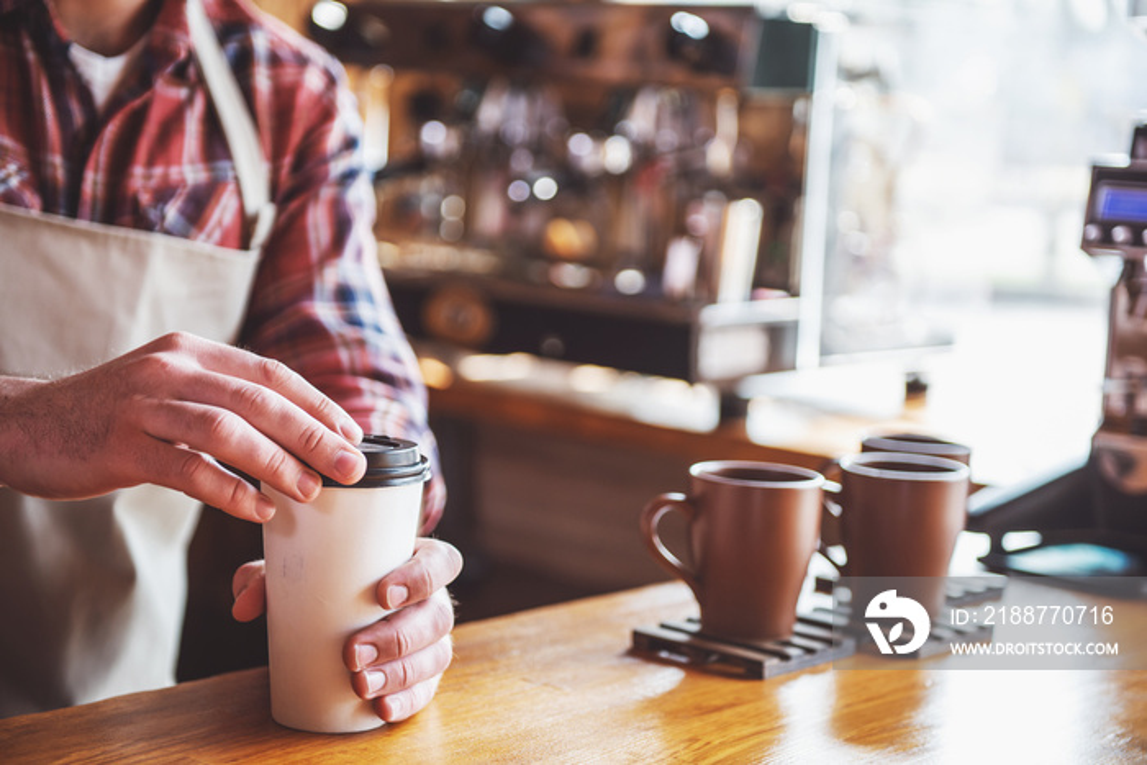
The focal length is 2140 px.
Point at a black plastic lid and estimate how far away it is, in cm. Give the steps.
Position in the image: (389, 464)
Edge pixels: (323, 477), (425, 457)
Size in the image = sqrt((425 - 323)^2 + (477 - 457)^2) = 104 px
True size: about 5.6 cm
Depth = focal length * true size / size in the image = 2140 * 5.6 / 104 = 115.2 cm
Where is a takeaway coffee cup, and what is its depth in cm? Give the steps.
Position in the image: (336, 583)
Edge pixels: (290, 724), (382, 436)
Size in the image = sqrt((382 - 290)^2 + (724 - 436)^2) = 302 px
True size: about 16.6 cm
Depth = focal length * true size / size in the image = 2140 * 16.6 / 302 = 117.6 cm
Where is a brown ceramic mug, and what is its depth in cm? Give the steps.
Position in the image: (743, 543)
Edge pixels: (743, 462), (743, 638)
Size in the image = 638 - 462 = 176 px
True size: about 11.0 cm
Depth = focal length * true size / size in the image = 2140 * 11.0 / 176 = 133.8 cm
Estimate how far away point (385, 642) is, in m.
1.191
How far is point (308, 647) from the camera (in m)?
1.182
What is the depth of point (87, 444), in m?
1.189
